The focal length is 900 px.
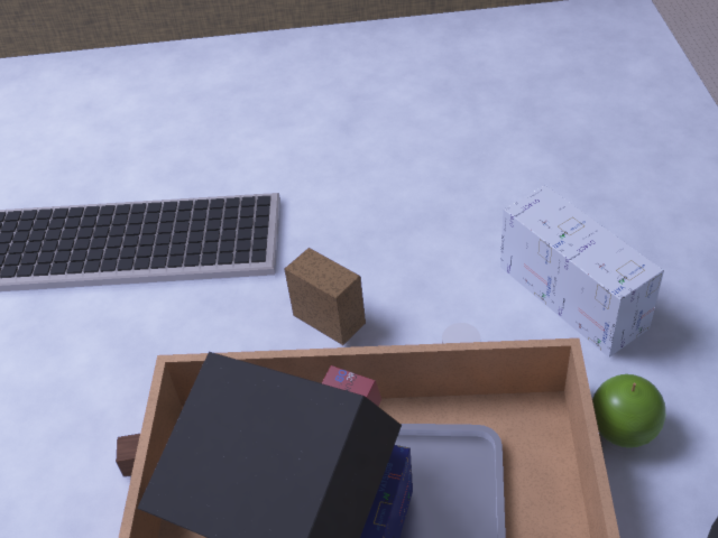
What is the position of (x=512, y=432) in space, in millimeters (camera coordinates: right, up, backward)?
(147, -157, -855)

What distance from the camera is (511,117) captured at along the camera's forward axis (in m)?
1.20

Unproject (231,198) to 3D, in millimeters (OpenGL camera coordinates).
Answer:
(-155, 85, -1099)

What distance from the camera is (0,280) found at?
3.395ft

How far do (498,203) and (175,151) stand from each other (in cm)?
43.4

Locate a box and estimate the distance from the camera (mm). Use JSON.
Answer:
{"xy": [579, 269], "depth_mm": 880}

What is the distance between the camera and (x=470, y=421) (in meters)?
0.87

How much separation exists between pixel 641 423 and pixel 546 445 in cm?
9.4

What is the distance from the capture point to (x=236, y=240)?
1.05 meters

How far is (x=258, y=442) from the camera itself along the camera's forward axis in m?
0.69

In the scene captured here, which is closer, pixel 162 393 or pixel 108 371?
pixel 162 393

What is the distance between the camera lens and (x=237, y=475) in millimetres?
685

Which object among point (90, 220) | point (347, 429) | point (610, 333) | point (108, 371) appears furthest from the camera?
point (90, 220)

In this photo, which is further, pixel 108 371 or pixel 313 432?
pixel 108 371

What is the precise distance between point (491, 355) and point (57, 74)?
846 millimetres

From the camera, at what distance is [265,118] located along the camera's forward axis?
1.24m

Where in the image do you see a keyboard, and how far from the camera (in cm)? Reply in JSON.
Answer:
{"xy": [101, 244], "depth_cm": 106.0}

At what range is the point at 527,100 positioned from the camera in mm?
1224

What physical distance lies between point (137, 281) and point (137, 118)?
323 millimetres
